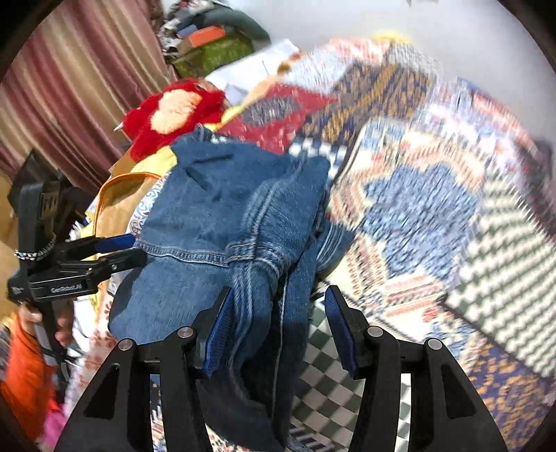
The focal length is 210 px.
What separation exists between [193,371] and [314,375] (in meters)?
0.121

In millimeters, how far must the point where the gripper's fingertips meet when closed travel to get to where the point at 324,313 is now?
60

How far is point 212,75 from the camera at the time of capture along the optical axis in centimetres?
60.6

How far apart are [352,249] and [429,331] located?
0.352ft

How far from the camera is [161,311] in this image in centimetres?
15.8

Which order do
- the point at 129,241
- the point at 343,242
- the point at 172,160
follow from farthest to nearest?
the point at 172,160
the point at 129,241
the point at 343,242

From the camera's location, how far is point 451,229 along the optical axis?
0.162 m

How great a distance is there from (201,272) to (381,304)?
0.522 feet

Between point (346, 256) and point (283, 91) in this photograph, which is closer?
point (346, 256)

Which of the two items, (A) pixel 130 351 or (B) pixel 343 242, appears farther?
(B) pixel 343 242

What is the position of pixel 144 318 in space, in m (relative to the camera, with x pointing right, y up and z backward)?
(-0.125, -0.078, -0.157)

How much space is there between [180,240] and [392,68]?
532mm

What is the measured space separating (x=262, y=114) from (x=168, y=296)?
350 mm

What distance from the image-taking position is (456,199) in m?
0.169

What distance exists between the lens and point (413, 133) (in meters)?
0.220

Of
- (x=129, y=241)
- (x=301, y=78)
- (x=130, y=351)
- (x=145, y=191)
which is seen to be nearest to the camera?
(x=130, y=351)

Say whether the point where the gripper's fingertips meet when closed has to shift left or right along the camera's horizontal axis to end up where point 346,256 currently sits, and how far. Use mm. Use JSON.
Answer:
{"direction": "right", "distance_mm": 59}

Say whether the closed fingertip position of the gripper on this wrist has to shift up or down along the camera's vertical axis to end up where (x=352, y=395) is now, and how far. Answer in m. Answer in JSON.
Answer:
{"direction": "down", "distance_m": 0.093}

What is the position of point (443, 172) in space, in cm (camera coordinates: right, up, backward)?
(18.5, 7.0, -18.3)

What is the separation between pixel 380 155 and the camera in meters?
0.230

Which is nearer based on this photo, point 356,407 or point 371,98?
point 356,407

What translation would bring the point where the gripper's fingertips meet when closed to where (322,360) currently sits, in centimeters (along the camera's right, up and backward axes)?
(3.3, -6.6, -2.0)

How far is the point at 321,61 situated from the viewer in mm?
379

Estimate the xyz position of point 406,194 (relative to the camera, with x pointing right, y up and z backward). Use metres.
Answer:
(0.131, 0.041, -0.193)

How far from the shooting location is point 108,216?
0.264 meters

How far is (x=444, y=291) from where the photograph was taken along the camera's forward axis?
14.7 cm

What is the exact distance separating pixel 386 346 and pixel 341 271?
12.3cm
